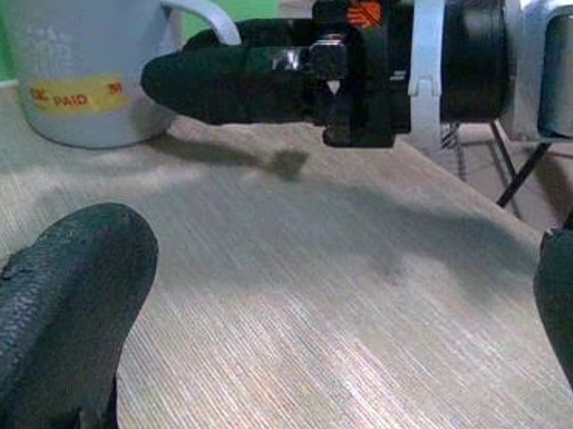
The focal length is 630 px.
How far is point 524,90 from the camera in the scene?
246mm

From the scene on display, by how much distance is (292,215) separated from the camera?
0.970 feet

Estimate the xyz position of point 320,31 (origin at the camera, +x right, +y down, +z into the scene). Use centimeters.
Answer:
(1.4, -7.6, 25.8)

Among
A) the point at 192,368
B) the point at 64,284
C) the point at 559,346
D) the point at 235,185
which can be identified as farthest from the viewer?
the point at 235,185

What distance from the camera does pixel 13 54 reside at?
0.308 meters

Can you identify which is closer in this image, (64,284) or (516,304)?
(64,284)

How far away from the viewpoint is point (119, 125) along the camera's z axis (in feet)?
1.058

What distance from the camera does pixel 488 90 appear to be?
0.251 m

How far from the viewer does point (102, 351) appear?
0.270 feet

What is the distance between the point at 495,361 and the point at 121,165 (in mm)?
199

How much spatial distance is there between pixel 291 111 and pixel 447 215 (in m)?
0.094

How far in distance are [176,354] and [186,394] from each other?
1.8cm

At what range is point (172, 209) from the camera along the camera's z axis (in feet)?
0.964

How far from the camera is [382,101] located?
0.843 ft

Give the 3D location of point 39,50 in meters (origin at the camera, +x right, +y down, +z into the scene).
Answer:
(-0.117, -0.078, 0.294)

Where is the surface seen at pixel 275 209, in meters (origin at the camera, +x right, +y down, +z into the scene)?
(-0.005, -0.002, 0.298)

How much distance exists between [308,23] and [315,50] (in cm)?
2.4

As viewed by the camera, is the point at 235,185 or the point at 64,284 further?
the point at 235,185

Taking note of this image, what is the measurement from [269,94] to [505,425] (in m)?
0.155

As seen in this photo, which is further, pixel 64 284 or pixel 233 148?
pixel 233 148

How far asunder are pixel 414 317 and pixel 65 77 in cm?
19.8

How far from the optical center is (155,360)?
0.757 feet

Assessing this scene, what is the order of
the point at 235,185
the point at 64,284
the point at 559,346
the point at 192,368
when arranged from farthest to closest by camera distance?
the point at 235,185 > the point at 192,368 > the point at 559,346 > the point at 64,284
